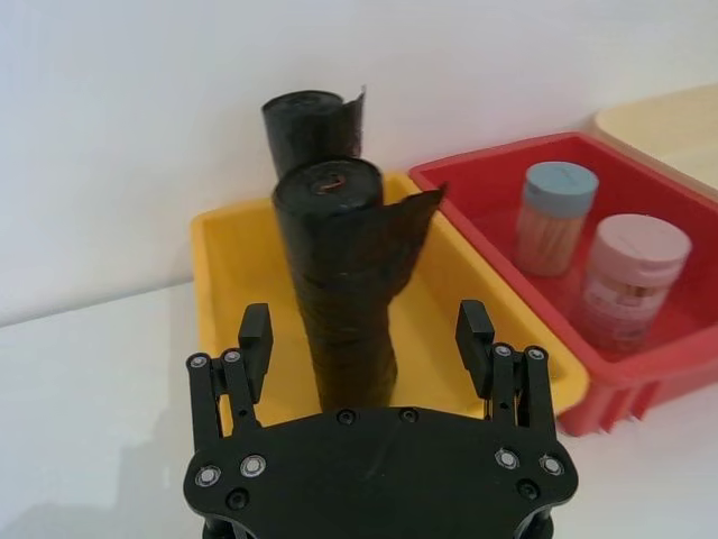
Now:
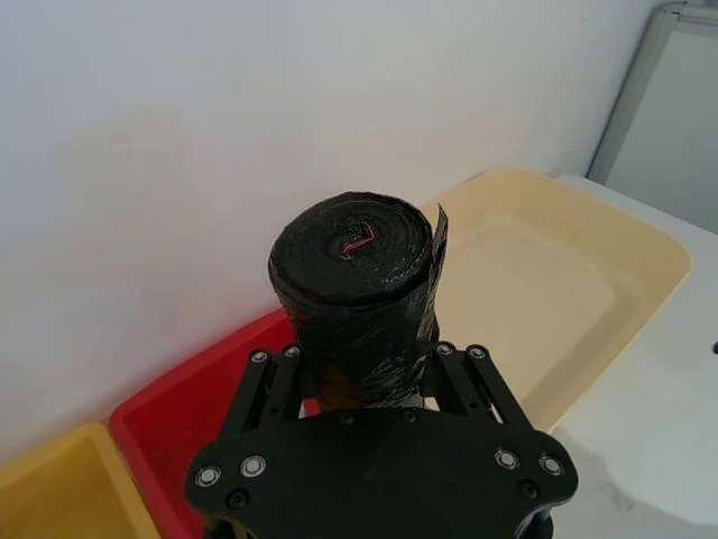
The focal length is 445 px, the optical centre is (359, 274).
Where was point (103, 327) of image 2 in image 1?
[426, 87]
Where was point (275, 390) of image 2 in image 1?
on the gripper
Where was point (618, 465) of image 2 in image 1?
out of view
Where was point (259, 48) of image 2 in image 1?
out of view
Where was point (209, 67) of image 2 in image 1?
out of view
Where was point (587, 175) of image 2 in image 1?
out of view
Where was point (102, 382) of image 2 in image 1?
[404, 146]
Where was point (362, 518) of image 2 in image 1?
on the gripper
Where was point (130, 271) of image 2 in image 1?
[462, 36]
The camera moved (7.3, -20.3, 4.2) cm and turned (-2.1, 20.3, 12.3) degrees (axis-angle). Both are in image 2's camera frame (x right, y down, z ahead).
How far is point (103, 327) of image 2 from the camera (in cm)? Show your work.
In image 1: (426, 87)
Lens distortion: small
Corrected for the turn = (426, 87) rotated by (2.1, -20.3, -12.3) degrees = (222, 69)
Shift in y = 69 - 327 = -258 px
Pixels from centre = 69 - 274 = -205 px
Depth = (focal length * move down - pixels from centre * move ahead) / shift = (445 * (-20.3) - (-205) * 4.2) / (-258) = (-9033.5 - (-861)) / (-258) = -8172.5 / (-258) = 31.7 cm
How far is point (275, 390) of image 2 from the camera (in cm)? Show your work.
In image 1: it moves with the camera, so can't triangulate
Depth by eye ≈ 13.7 cm
